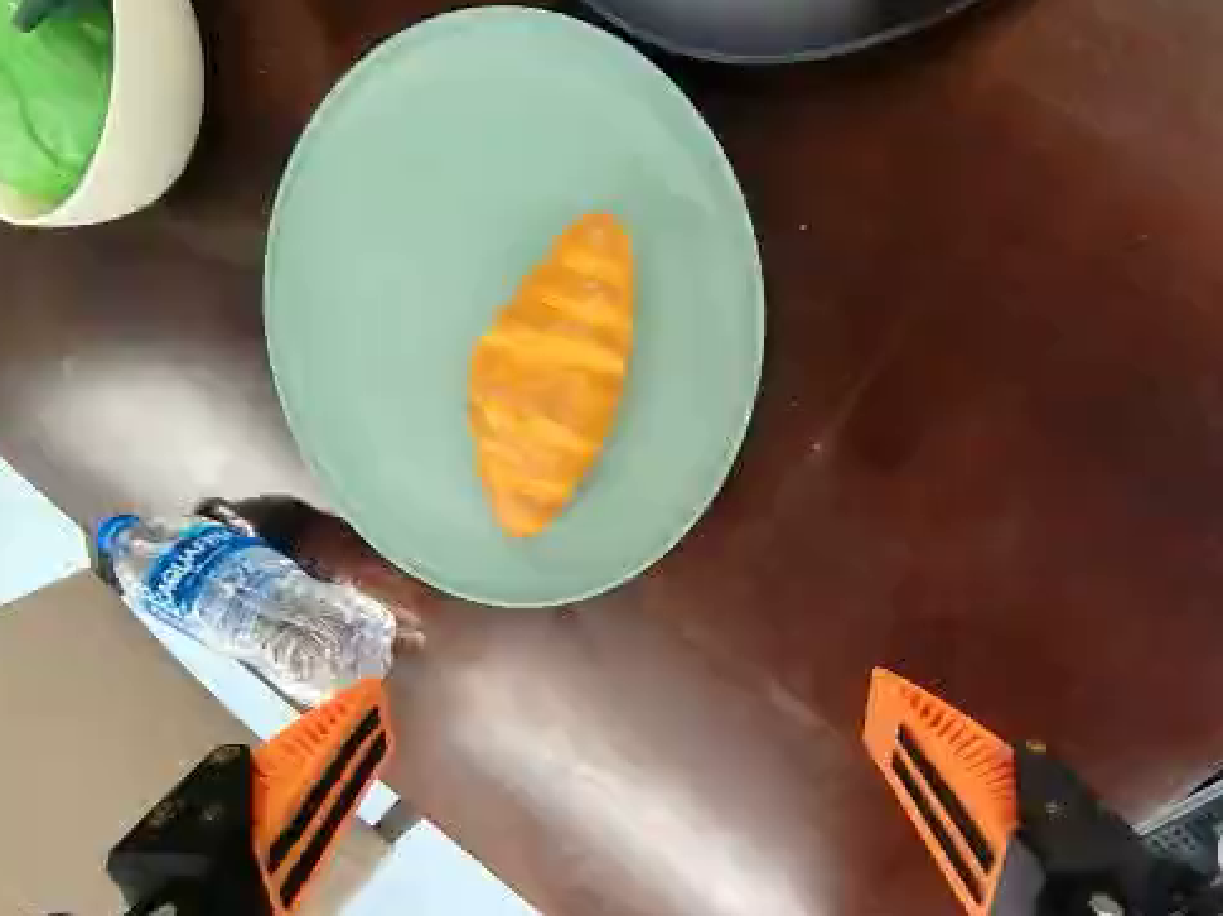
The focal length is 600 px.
the round green plate @ column 366, row 293 distance from viewpoint: 0.30 metres
width (the yellow-brown croissant @ column 550, row 374): 0.07 metres
the yellow-brown croissant @ column 550, row 374 length estimate: 0.14 metres
Euclidean the black plate @ column 730, row 1–the round green plate @ column 366, row 293: 0.20 metres
farther from lens, the white bowl @ column 167, row 76 or the black plate @ column 730, row 1: the white bowl
true distance the dark brown desk @ column 1004, row 341 to the white bowl @ column 167, row 76: 0.38 metres
the yellow-brown croissant @ column 550, row 374 camera distance: 0.24 metres
